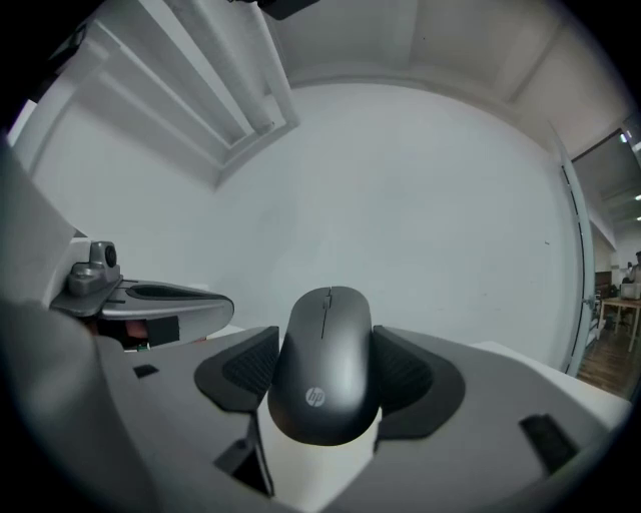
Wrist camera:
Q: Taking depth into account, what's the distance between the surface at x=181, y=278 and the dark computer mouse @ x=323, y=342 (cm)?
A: The distance is about 97.8 centimetres.
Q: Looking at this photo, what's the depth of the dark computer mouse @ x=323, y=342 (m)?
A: Its depth is about 0.073 metres.
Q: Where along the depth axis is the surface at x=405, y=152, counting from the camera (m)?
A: Close to 0.678 metres.
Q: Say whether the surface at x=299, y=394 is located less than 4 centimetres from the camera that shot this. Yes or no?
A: No.
